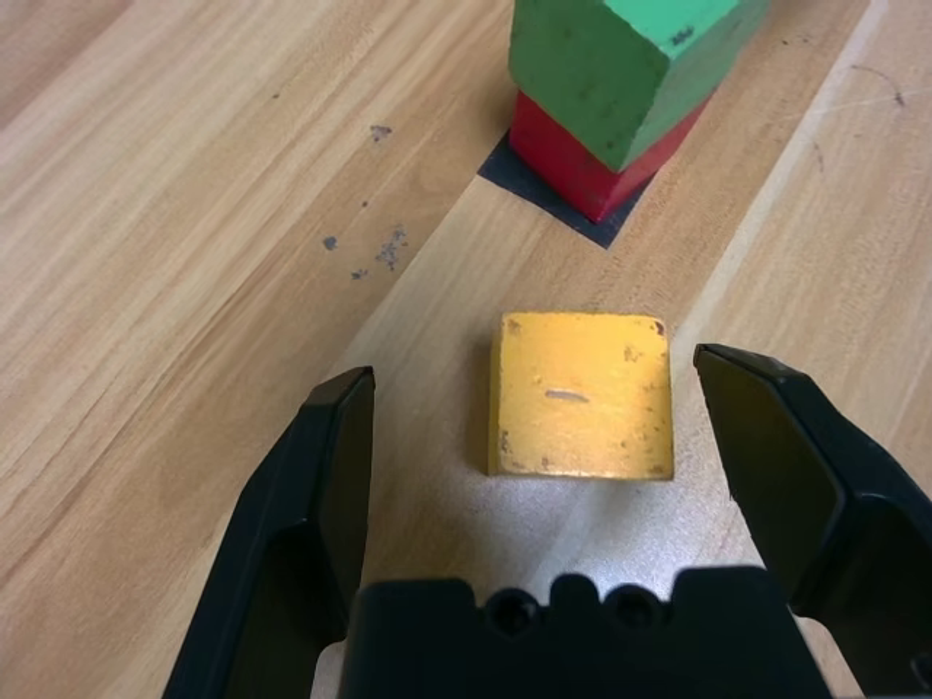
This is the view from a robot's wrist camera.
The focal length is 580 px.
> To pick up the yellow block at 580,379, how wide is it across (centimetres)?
4.2 cm
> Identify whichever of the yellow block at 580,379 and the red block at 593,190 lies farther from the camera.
the red block
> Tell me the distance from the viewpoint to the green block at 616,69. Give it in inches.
5.1 in
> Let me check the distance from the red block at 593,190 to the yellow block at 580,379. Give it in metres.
0.067 m
